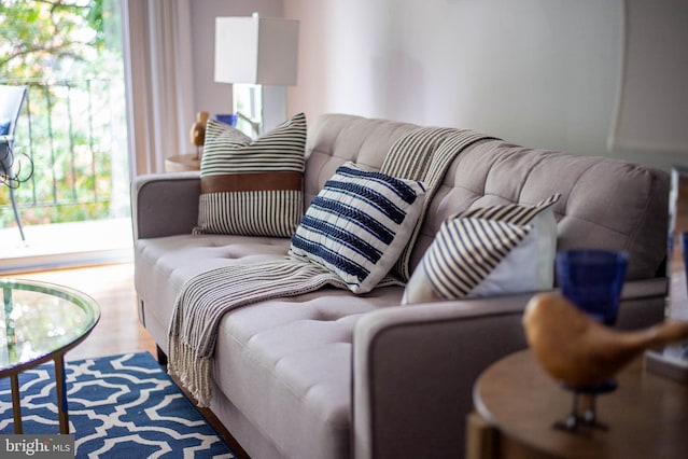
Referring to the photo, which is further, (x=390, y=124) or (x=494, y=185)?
(x=390, y=124)

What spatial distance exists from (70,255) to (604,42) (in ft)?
10.7

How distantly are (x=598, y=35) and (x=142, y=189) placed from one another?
5.65 ft

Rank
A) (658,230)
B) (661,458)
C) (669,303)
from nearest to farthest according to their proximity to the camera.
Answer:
(661,458)
(669,303)
(658,230)

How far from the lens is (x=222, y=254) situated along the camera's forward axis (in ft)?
9.70

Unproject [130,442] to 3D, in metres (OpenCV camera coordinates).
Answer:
(-0.62, 0.62, 2.52)

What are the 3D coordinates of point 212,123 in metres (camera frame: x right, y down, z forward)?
(-0.52, -0.42, 3.44)

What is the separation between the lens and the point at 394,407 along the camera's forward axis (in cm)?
163

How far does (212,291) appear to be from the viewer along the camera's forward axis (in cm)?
248

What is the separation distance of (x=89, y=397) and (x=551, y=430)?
2063 millimetres

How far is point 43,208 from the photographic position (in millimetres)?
5126

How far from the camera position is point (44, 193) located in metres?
5.08

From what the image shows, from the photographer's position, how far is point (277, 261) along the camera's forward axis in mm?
2748

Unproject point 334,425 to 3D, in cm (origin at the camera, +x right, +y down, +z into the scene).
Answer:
(-2, 39, 170)

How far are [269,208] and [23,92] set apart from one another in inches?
78.4

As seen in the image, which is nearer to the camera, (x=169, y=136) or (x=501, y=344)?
(x=501, y=344)

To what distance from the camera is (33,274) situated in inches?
181

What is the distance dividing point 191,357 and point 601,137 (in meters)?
1.37

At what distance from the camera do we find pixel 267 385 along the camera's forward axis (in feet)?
6.54

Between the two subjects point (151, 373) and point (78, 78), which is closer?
point (151, 373)

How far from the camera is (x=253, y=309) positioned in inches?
91.5

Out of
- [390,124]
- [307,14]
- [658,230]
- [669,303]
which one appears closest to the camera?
[669,303]

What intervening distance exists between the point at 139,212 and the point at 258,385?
56.0 inches
